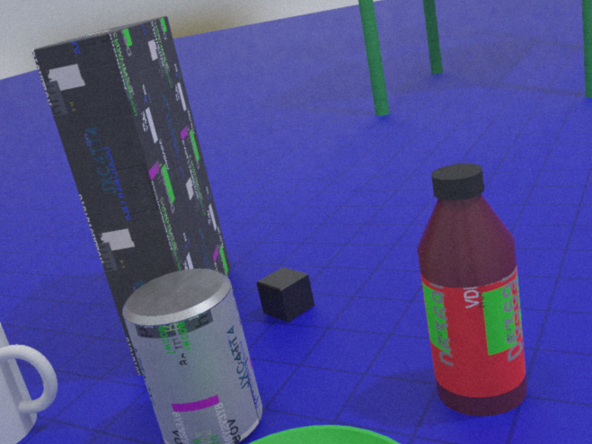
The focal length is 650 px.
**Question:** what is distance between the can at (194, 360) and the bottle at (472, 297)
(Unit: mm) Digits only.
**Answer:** 176

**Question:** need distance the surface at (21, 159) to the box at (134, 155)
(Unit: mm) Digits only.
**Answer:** 1302

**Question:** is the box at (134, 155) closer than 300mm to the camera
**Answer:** No.

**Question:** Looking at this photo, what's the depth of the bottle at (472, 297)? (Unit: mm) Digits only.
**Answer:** 393

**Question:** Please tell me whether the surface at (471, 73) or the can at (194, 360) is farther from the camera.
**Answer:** surface at (471, 73)

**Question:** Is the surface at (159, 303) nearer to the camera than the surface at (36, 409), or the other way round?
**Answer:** surface at (159, 303)

